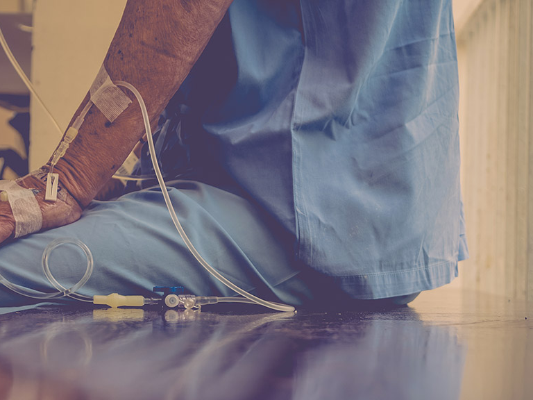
Check whether the distance from the camera to the white adhesive tape strip @ (x=21, y=206) exceeds 50 cm.
A. Yes
B. No
A
What's the z-distance of the yellow tube connector from the camera?
A. 83.8 cm
B. 170.8 cm
A
What's the as-the-crow-flies distance from the point at (x=350, y=164) to the white adhesive tape strip @ (x=21, y=206)?
A. 35.9 cm
B. 72.0 cm
A
depth from camera for the point at (x=90, y=155)
A. 50.9 cm
B. 151.8 cm
C. 262.2 cm
D. 87.9 cm
D
The point at (x=314, y=89) — depth?
A. 87.4 cm
B. 58.2 cm
A
What's the 3D distance the yellow tube connector @ (x=119, y=301) to the point at (x=314, y=89)?
A. 31.1 cm
B. 17.6 cm
A
